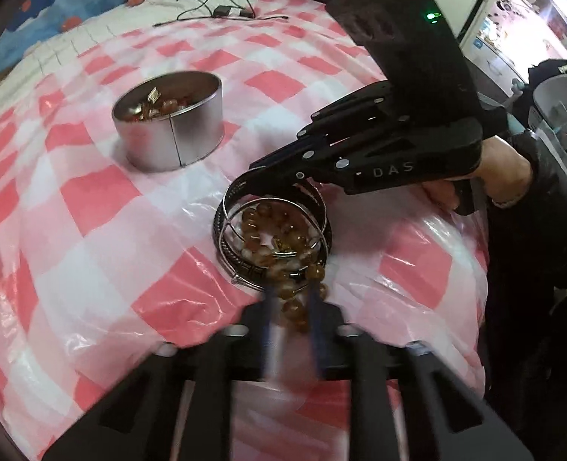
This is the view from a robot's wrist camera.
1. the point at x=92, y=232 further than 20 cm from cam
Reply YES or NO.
NO
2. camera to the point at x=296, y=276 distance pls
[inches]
5.0 in
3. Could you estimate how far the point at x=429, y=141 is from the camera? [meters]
0.091 m
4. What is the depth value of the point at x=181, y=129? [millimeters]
144 mm
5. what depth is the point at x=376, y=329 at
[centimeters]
12.3 cm
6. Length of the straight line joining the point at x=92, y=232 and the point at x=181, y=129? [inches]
3.8 in
